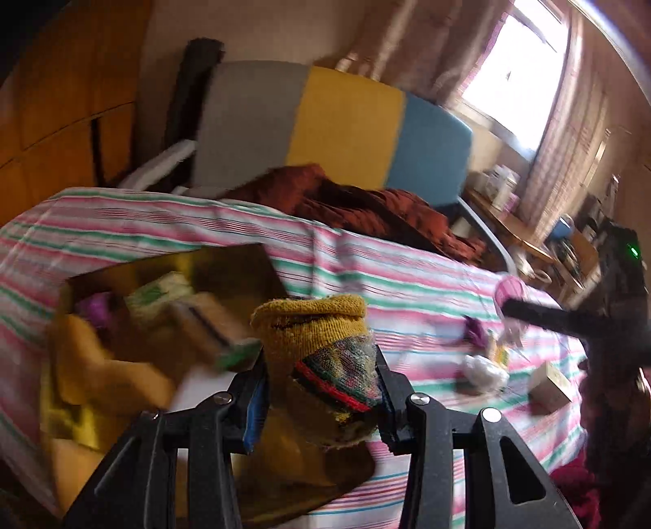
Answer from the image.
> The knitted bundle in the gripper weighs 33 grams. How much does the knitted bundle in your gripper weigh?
It weighs 33 grams.
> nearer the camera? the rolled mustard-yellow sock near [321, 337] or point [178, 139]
The rolled mustard-yellow sock near [321, 337]
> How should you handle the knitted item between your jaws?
I should hold it with a gentle but steady grip so it stays bundled and the knit doesn't snag or stretch.
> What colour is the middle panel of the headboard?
The middle panel of the headboard is yellow.
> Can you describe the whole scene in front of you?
My black gripper is holding a knitted bundle above a bed with a striped cover, where a shiny open box of assorted items and a few loose objects lie. A dark reddish garment rests near the padded headboard. Behind it are a curtained bright window and a cluttered wooden desk.
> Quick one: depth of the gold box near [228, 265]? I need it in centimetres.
Approx. 29.4 centimeters
